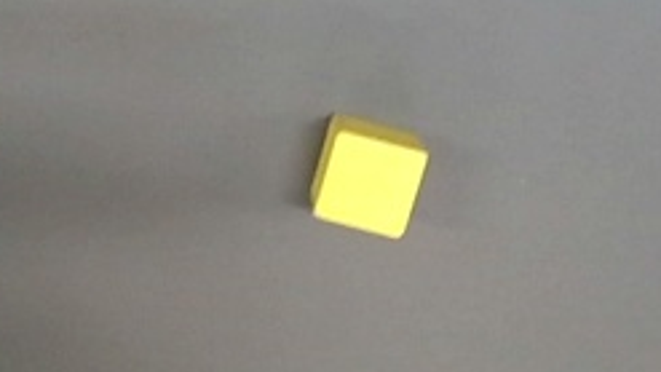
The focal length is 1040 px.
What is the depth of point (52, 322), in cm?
62.1
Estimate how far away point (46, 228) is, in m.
0.608
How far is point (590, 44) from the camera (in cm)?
57.9
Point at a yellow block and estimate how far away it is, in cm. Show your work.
Position in the image: (367, 177)
Edges: (354, 227), (381, 126)
Size in pixels = √((381 - 354)² + (227 - 126)²) = 105 px
Real size ≈ 5.6 cm
Depth = focal length · real size / size in pixels = 1040 · 5.6 / 105 = 55.5 cm
